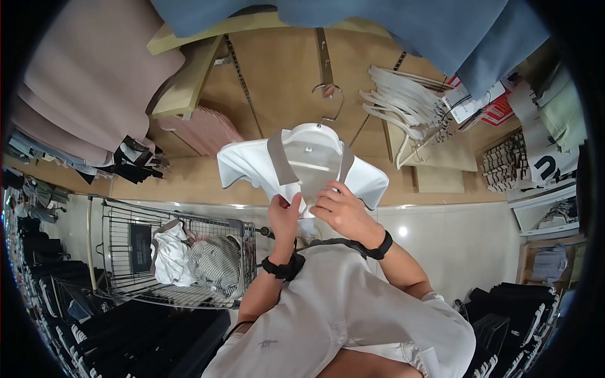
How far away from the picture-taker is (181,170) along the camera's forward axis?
138.7cm

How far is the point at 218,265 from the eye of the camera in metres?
0.693

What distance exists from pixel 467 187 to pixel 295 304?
1.993 meters

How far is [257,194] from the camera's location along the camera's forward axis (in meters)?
1.467

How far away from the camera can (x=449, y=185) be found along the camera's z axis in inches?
49.58

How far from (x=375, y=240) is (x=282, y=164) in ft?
0.827

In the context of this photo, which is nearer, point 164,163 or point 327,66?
point 327,66

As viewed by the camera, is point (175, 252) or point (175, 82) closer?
point (175, 82)

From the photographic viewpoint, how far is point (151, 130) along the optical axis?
101.8 centimetres

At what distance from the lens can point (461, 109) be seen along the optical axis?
0.568 ft

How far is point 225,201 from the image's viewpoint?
145.4cm

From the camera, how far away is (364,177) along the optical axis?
1.384ft

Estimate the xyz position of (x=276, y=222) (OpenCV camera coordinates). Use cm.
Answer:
(-4.6, 7.2, 41.0)

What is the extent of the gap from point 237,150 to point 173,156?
146.7 centimetres

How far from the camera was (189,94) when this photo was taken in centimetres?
33.2

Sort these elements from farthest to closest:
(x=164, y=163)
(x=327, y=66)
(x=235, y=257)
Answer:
(x=164, y=163), (x=235, y=257), (x=327, y=66)

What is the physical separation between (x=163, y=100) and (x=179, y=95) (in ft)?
0.159

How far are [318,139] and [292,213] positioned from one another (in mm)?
172

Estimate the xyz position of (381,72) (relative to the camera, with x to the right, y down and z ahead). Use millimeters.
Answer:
(301, -419, 556)

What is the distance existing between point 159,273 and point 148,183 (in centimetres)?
105.5

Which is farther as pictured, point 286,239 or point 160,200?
point 160,200

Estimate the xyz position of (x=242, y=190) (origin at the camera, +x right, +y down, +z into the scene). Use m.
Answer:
(-0.400, 0.013, 1.377)

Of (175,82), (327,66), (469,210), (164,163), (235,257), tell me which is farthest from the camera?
(469,210)
